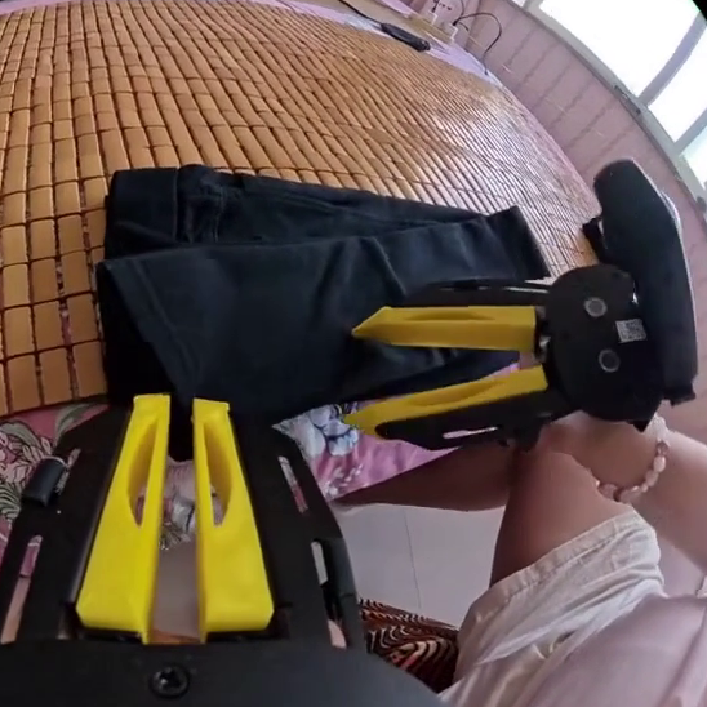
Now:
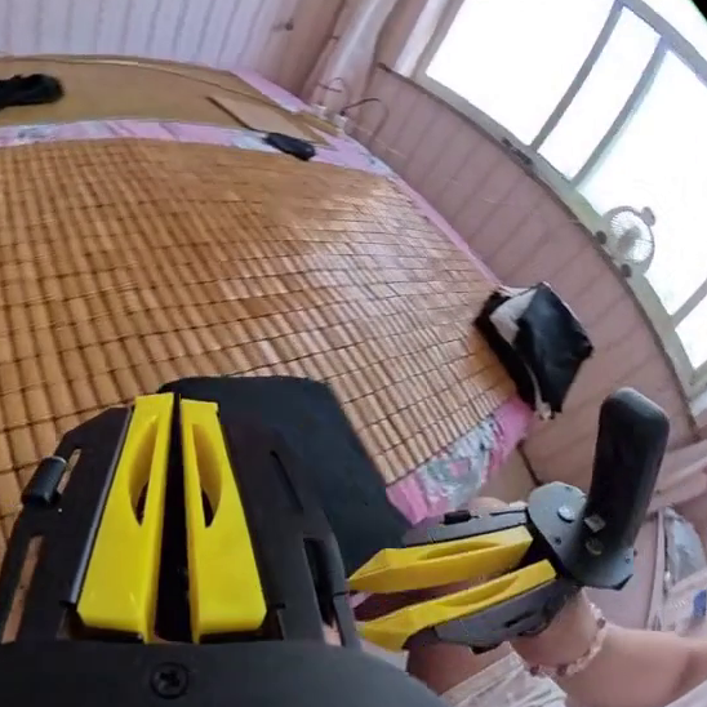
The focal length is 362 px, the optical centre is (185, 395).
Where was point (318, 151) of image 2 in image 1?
[431, 48]
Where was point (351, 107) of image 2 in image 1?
[464, 18]
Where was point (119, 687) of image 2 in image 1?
on the gripper
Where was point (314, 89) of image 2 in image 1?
[425, 2]
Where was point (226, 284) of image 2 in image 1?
[350, 114]
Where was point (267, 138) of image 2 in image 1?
[381, 26]
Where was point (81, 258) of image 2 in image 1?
[206, 71]
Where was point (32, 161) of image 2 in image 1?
[150, 8]
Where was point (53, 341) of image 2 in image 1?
[183, 118]
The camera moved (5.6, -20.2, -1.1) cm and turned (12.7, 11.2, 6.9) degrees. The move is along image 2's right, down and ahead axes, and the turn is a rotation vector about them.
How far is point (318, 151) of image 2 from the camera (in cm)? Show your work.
In image 1: (431, 48)
Lens distortion: too large to triangulate
Depth by eye ≈ 125.6 cm
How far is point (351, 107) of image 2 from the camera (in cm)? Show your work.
In image 1: (464, 18)
Lens distortion: too large to triangulate
Depth by eye ≈ 195.4 cm
